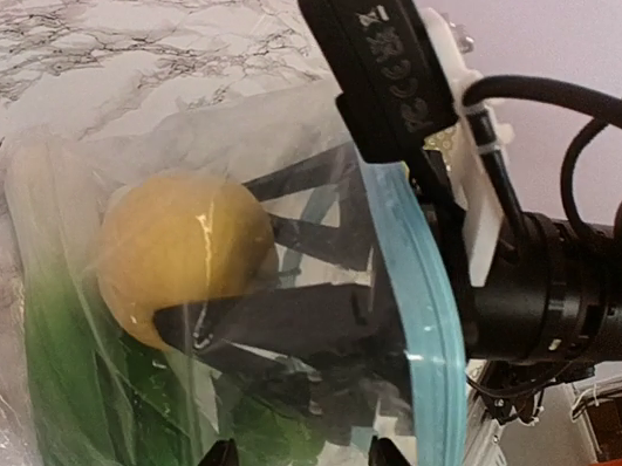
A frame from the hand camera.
**Question:** What depth does the camera see pixel (367, 74) at, in mm? A rough figure will do. Digits only.
**Answer:** 83

**Question:** What's the camera's distance to pixel (504, 41), in mm? A rough figure will do. Digits only.
**Answer:** 542

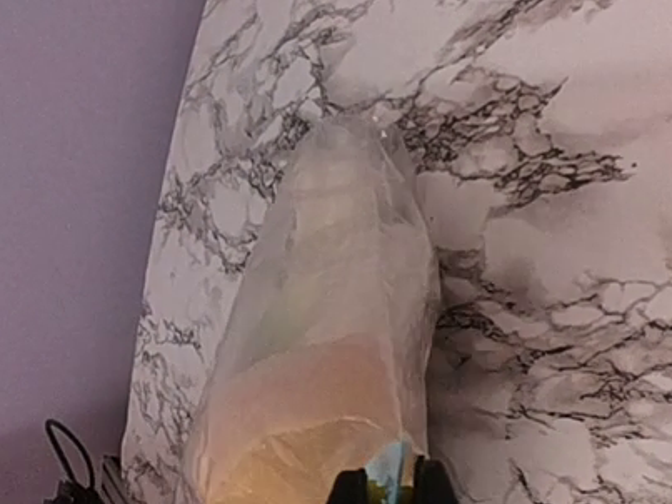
**Question:** What depth does the camera see pixel (637, 9) at, in mm? A rough figure will do. Digits only.
**Answer:** 210

**Question:** What's the camera's distance to pixel (564, 361), in mm? A rough figure will do. Digits only.
**Answer:** 224

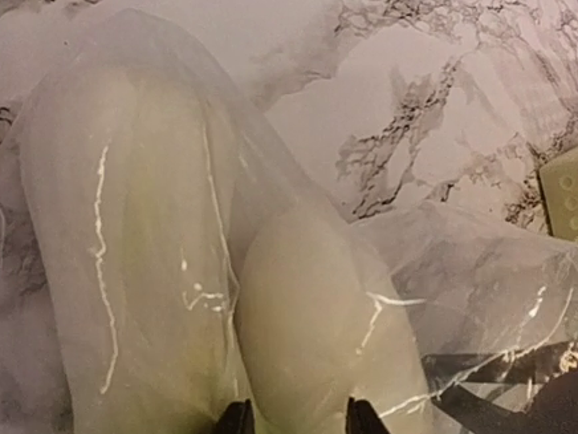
**Question:** What depth does the camera see pixel (536, 154) at, in mm? A rough figure will do. Digits only.
**Answer:** 294

**Question:** What's the camera's distance to pixel (549, 190), in mm? A rough figure will do. Digits only.
**Answer:** 285

